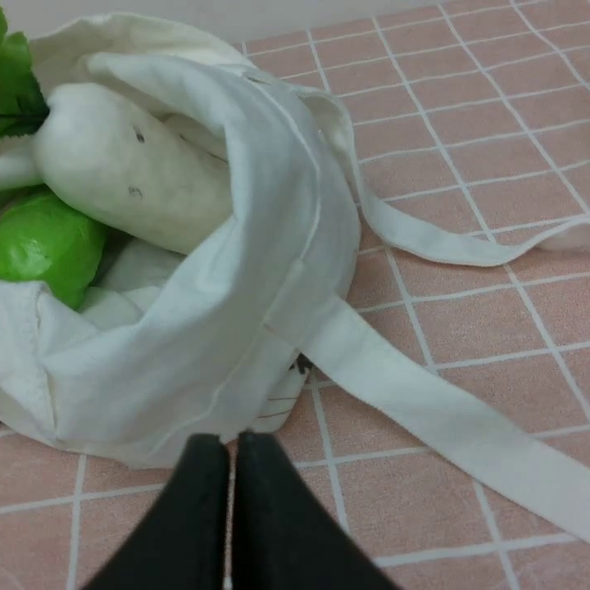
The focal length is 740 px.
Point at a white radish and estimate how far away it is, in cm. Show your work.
Pixel: (120, 166)
Endpoints: (97, 219), (160, 122)
Size in the image = √((160 - 97)² + (219 - 122)²) = 116 px
Real size ≈ 5.1 cm
Depth = focal length · real size / size in the image = 740 · 5.1 / 116 = 32.5 cm
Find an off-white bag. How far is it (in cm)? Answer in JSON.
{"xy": [149, 369], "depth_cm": 22.9}
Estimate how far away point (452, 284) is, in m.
0.338
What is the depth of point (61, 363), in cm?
23.1
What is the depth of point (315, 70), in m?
0.514
